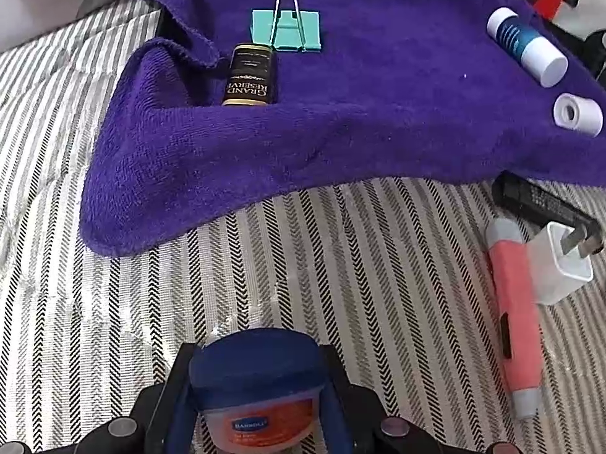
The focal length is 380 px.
### For someone being photographed and looking back at this camera, is the pink tube on their left or right?
left

### A rangefinder aimed at the blue-lidded jar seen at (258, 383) accidentally measured the mint binder clip instead. Is the resulting reading for the blue-lidded jar too high or too low?
too high

### Scanning the photo from top to bottom, do you reach the mint binder clip before the blue-lidded jar?
yes

### Scanning the image left to right, which of the pink tube or the mint binder clip would the arm reach last?
the pink tube

### After exchanging the positions of the mint binder clip and the blue-lidded jar, would the camera see the blue-lidded jar as the nearer of the two?
no

